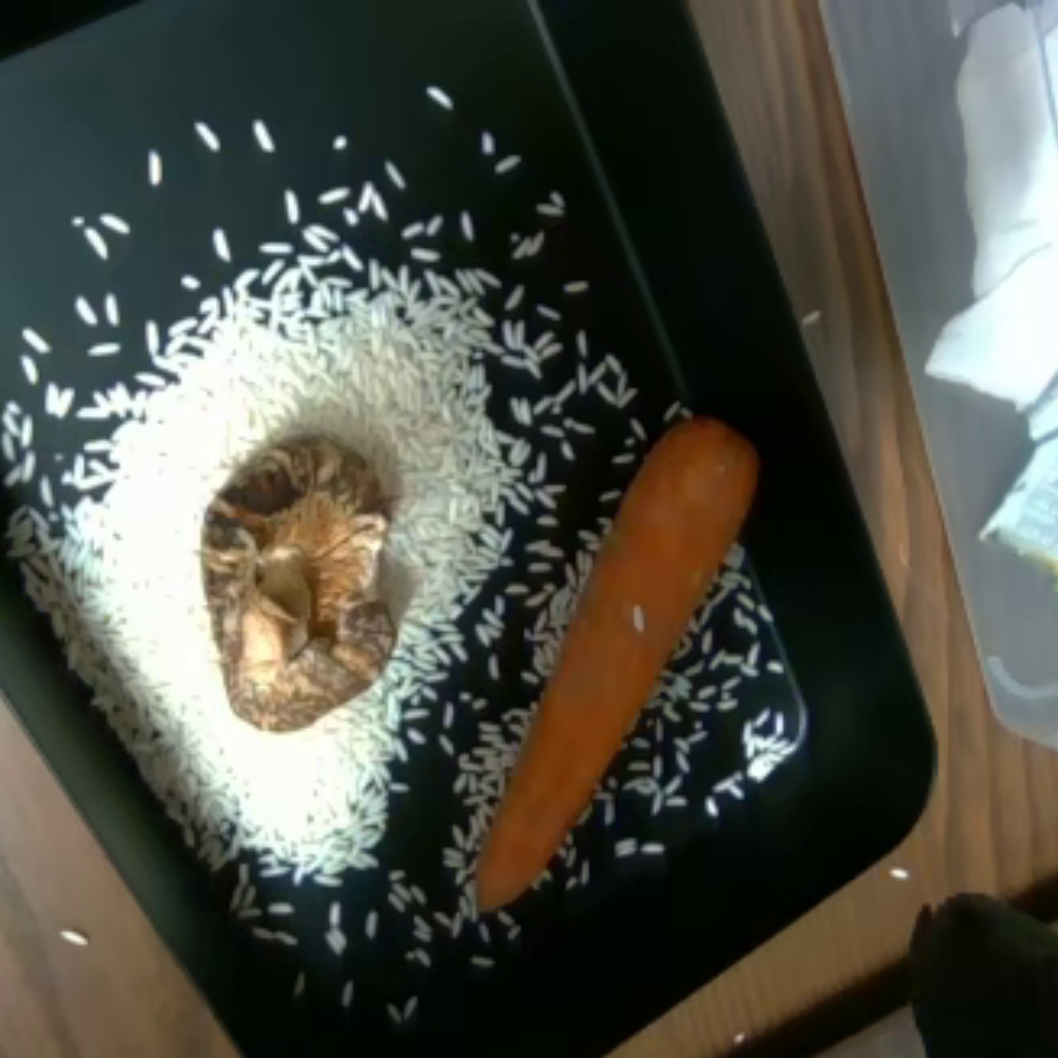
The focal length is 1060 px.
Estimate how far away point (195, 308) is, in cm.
23.2
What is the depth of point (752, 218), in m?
0.231
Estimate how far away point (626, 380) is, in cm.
26.9
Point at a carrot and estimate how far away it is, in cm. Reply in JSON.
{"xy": [668, 538], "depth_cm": 25.2}
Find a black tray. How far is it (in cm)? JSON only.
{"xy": [584, 76], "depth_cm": 24.6}
